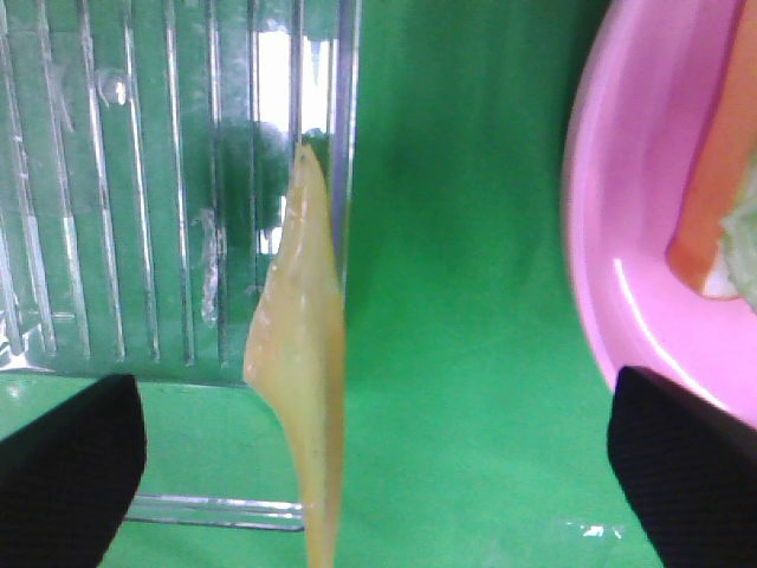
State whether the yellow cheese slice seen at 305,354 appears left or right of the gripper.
left
